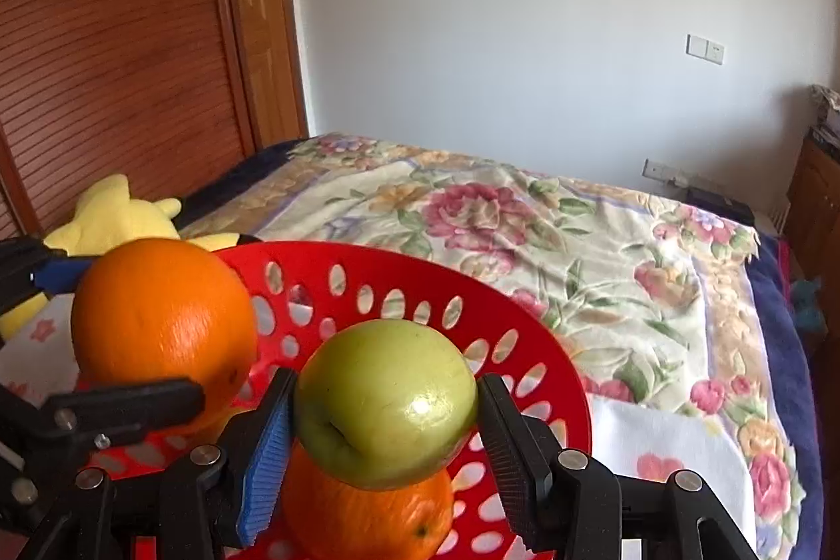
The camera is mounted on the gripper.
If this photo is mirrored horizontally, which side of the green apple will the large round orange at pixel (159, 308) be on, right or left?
Right.
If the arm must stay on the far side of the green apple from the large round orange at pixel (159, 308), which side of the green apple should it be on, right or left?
Right.
